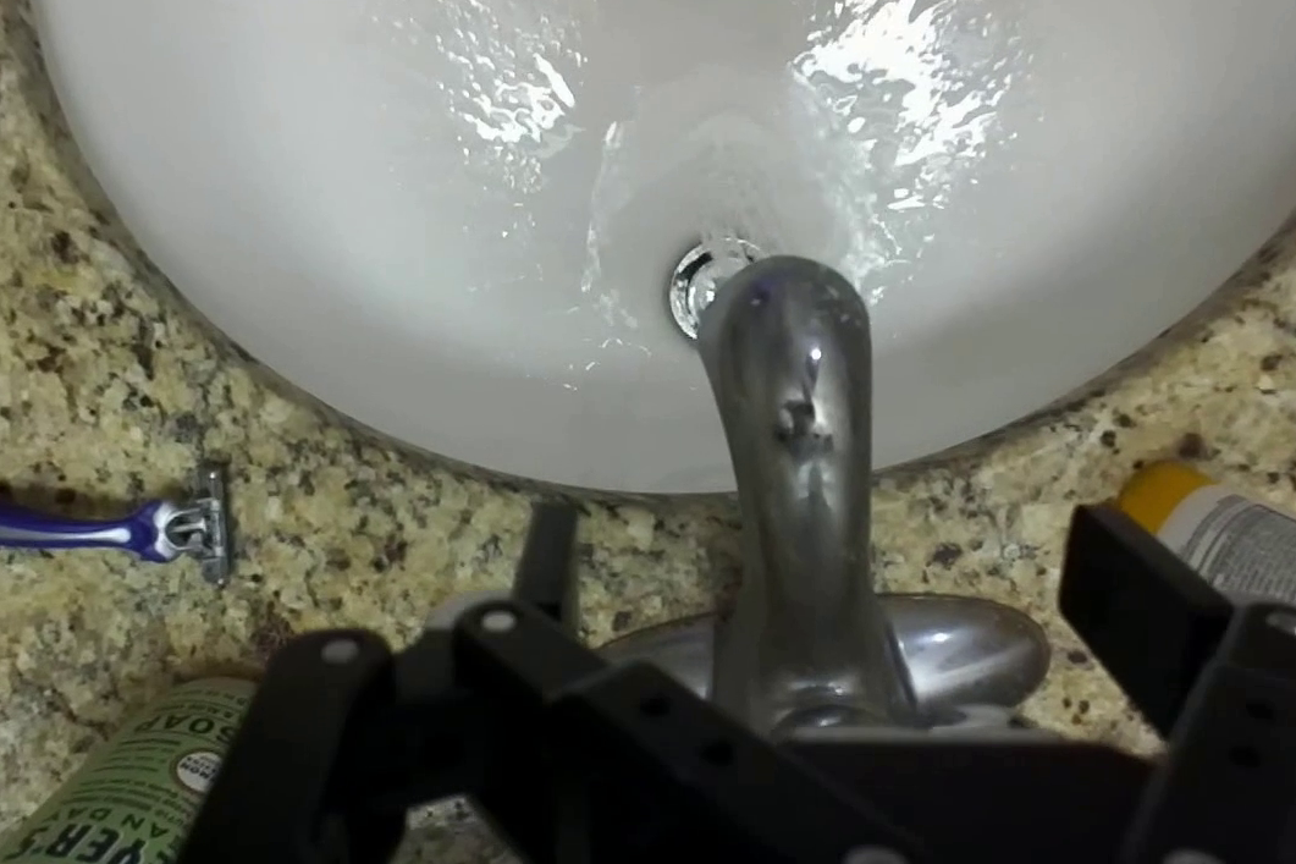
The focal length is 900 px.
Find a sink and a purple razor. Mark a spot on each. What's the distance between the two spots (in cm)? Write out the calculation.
Sink: pixel (342, 265), depth ≈ 28.3 cm
Purple razor: pixel (26, 523), depth ≈ 26.3 cm
Difference in the image plane ≈ 11.7 cm
Depth difference = 28.3 - 26.3 = 2.0 cm
Distance = sqrt(difference in the image plane^2 + depth difference^2) = sqrt(11.7^2 + 2.0^2) = 11.9 cm
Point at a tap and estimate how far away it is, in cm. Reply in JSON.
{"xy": [801, 473], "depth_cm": 20.4}
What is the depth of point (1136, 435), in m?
0.277
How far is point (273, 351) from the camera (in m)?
0.289
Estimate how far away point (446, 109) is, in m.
0.269
